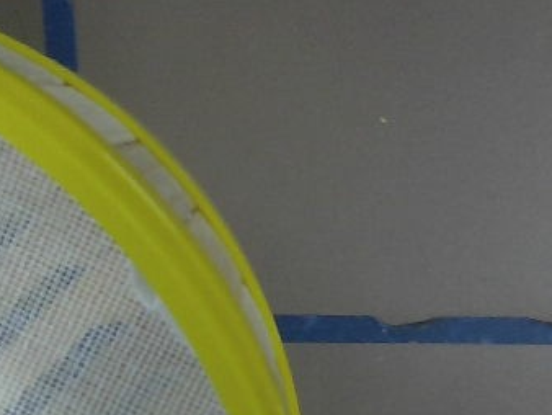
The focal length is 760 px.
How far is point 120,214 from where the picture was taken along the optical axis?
0.112 metres

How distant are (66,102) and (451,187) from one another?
16.6 centimetres

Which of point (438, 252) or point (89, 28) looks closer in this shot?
point (89, 28)

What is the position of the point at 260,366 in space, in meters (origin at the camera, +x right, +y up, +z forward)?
(-0.002, -0.025, 0.118)

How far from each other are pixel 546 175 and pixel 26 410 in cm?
18.3

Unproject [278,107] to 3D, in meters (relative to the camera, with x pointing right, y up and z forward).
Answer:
(0.001, 0.032, 0.249)

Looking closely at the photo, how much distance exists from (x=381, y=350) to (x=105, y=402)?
5.45 inches

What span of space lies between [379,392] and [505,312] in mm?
52

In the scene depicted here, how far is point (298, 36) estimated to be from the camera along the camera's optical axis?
0.801 feet

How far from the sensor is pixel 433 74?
249mm

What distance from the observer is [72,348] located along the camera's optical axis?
148mm

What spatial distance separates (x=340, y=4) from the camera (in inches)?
9.56

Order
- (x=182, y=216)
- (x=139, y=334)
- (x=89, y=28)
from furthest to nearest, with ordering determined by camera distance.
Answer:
(x=89, y=28) > (x=139, y=334) > (x=182, y=216)

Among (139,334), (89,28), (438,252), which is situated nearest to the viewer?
(139,334)

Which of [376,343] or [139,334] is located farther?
[376,343]

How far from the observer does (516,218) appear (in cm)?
26.0

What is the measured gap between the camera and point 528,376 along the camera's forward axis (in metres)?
0.271

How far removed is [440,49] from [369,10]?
0.026 m

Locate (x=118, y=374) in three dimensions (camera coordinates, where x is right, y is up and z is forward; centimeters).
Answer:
(-3.1, -3.3, 14.8)

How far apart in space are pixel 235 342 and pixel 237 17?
150 mm

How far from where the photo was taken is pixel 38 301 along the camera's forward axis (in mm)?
146

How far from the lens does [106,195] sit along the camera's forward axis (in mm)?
111
